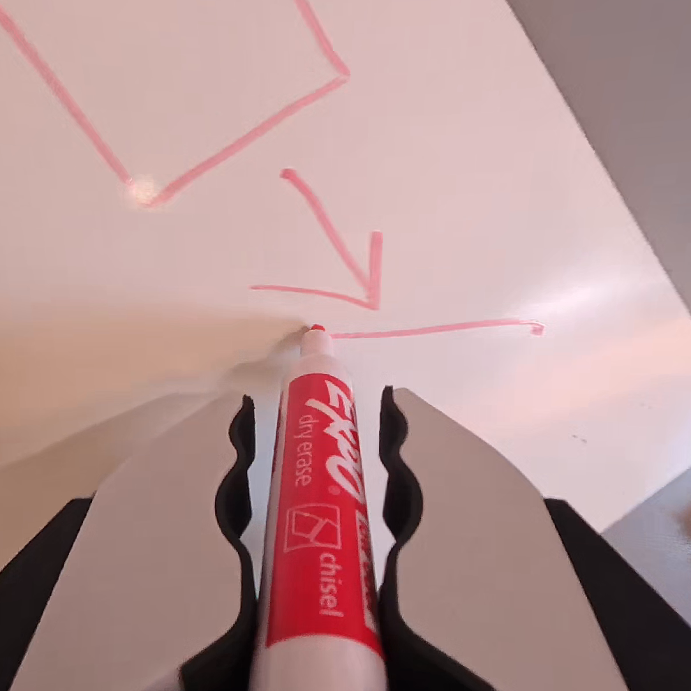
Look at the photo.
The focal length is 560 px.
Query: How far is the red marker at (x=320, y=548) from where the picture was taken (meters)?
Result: Roughly 0.079 meters from the viewpoint.
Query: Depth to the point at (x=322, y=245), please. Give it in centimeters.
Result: Somewhere near 16.2 centimeters.
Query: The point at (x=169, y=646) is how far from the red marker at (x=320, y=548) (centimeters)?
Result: Roughly 2.5 centimeters in a straight line.
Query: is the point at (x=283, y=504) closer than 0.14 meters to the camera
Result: Yes
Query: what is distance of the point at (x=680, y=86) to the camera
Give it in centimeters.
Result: Its depth is about 17.7 centimeters.
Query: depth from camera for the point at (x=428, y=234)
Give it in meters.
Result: Depth: 0.166 meters.
